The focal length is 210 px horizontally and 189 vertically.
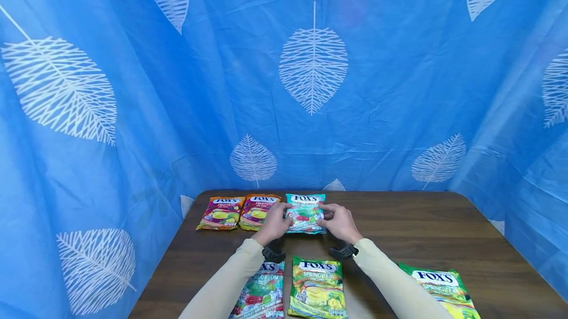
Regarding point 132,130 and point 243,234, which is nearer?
point 132,130

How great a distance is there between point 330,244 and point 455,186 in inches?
20.78

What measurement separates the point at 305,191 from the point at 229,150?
35.1 cm

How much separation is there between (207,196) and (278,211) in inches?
13.80

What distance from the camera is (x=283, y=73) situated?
0.52m

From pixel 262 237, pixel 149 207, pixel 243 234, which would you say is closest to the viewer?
pixel 262 237

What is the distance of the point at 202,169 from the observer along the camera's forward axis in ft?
2.49

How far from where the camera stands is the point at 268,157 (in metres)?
0.71

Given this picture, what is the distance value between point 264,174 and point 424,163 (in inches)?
21.41

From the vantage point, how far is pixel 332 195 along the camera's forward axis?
2.623 feet

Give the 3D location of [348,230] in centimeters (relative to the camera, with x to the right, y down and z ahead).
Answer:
(16.2, 19.4, 51.1)

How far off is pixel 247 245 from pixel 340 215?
0.835ft

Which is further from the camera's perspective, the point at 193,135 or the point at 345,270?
the point at 193,135

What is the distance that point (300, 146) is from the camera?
26.69 inches

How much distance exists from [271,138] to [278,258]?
378 mm

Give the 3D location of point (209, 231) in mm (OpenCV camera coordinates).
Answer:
(-233, 256, 668)

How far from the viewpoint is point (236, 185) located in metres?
0.83

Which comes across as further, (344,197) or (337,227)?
(344,197)

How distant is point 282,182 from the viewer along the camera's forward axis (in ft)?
2.61

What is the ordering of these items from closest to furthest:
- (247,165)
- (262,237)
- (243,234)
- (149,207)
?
(262,237) < (149,207) < (243,234) < (247,165)

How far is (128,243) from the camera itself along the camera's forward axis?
49.1 centimetres

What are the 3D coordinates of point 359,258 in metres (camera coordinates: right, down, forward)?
(0.174, 0.246, 0.466)

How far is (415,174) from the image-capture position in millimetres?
727
